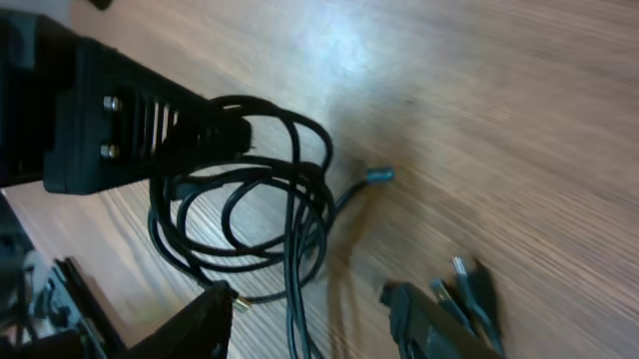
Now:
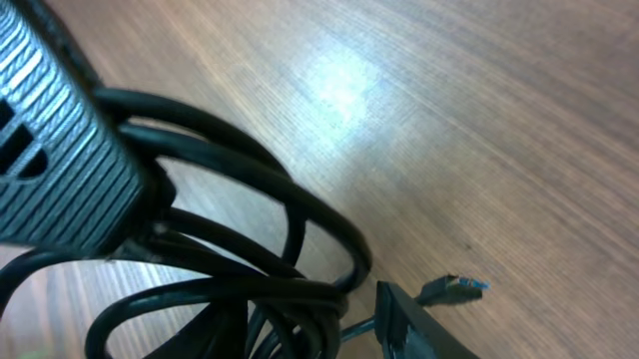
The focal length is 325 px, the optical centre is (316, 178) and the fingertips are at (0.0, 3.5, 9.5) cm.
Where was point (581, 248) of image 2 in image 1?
[490, 70]
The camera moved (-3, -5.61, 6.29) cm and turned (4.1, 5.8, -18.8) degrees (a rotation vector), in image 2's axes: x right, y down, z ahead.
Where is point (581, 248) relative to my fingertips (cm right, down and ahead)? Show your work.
Match in image 1: (490, 70)
Lens distortion: small
Without the rotation = (490, 70) rotated by (-4.1, -5.8, 18.8) degrees = (468, 152)
Disparity in x = 468 - 581 = -113 px
Pixels from centre = 468 - 316 = 152 px
Depth = (focal length * move right - pixels from centre * move ahead) / disparity = (325 * (-3) - 152 * 6.29) / (-113) = (-975 - 956.08) / (-113) = -1931.08 / (-113) = 17.1 cm
Right of the camera ≈ 14.2 cm
Down from the camera ≈ 3.7 cm
From the fingertips = (right, down, depth) - fingertips = (14.2, 3.7, 17.1) - (0.0, 3.5, 9.5) = (14.2, 0.2, 7.6) cm
Is that point where the fingertips would close? no
